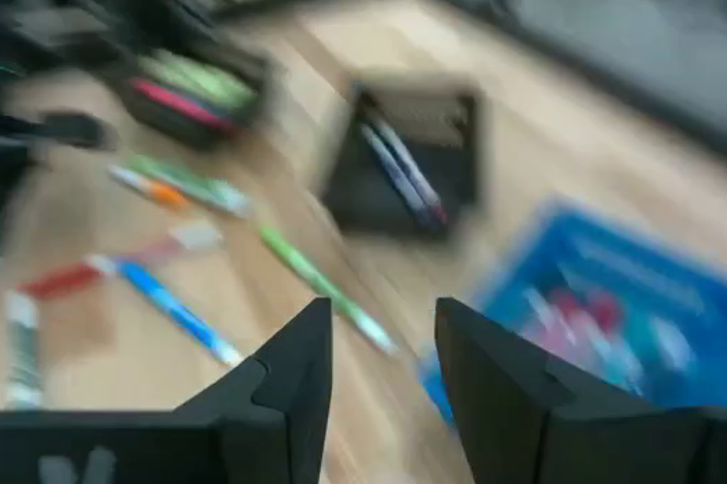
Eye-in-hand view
(1) Fingertips: closer than 49 centimeters to the orange marker @ [161, 191]? (yes/no)
Solution: yes
(2) Robot, how far are your fingertips from the green marker @ [290, 255]?
Solution: 21.9 centimeters
